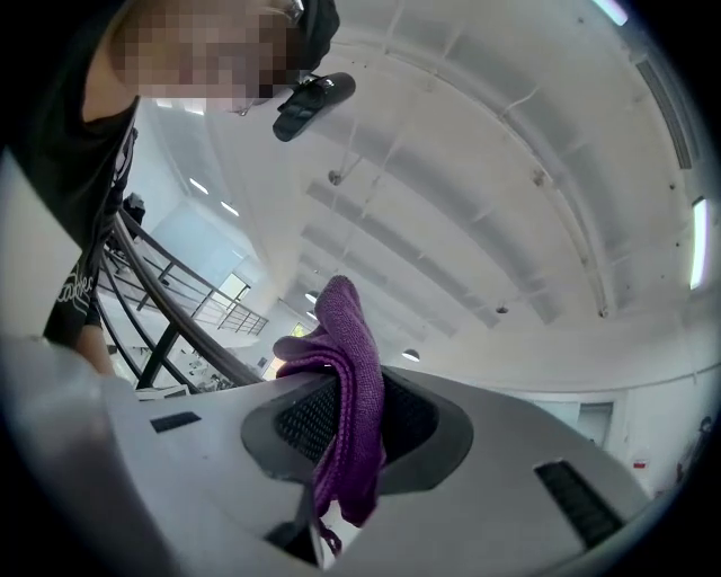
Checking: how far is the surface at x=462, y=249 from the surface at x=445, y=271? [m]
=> approx. 0.826 meters
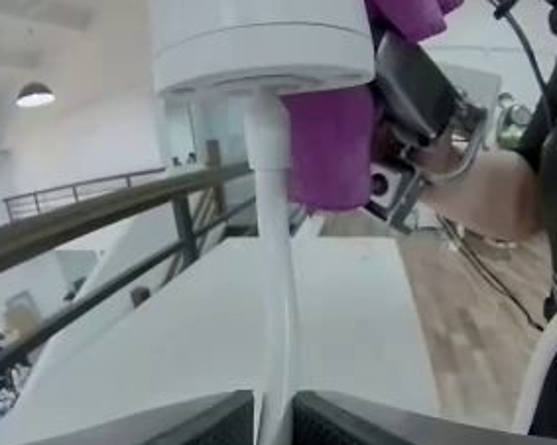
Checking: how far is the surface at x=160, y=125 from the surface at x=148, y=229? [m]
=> approx. 2.772 meters
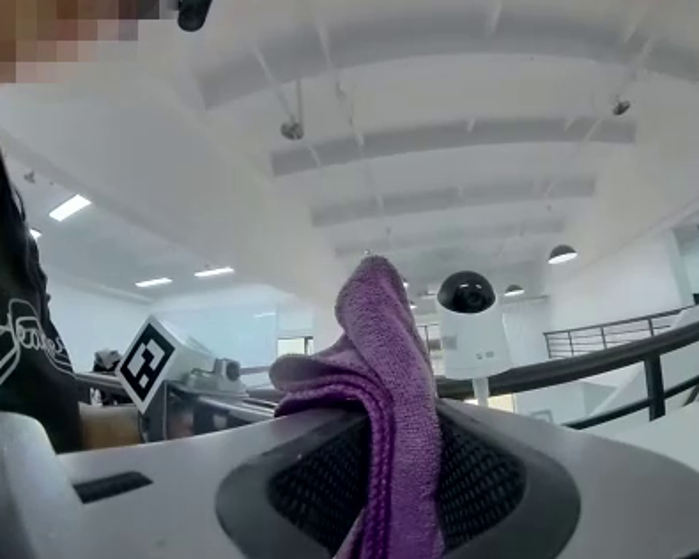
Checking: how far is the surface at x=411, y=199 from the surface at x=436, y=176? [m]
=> approx. 0.801 meters
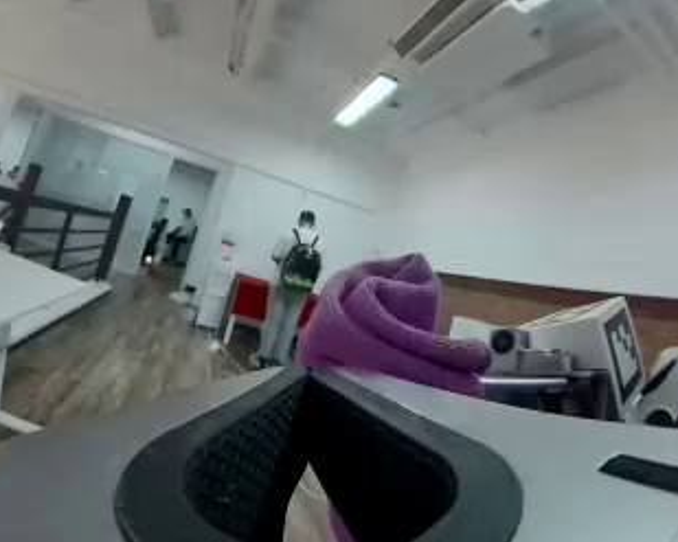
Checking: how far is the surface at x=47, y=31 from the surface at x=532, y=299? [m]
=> approx. 7.451 meters
